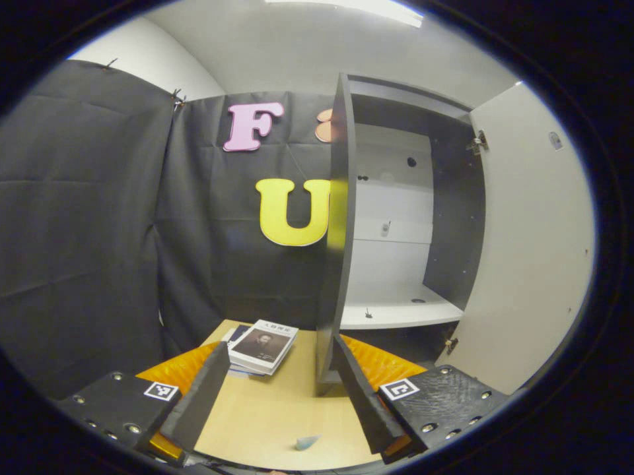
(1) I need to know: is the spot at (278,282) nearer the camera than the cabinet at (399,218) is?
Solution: no
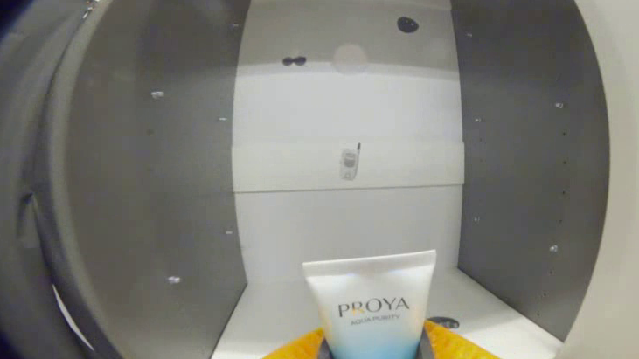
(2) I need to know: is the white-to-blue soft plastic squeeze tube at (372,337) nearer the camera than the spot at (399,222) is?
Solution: yes
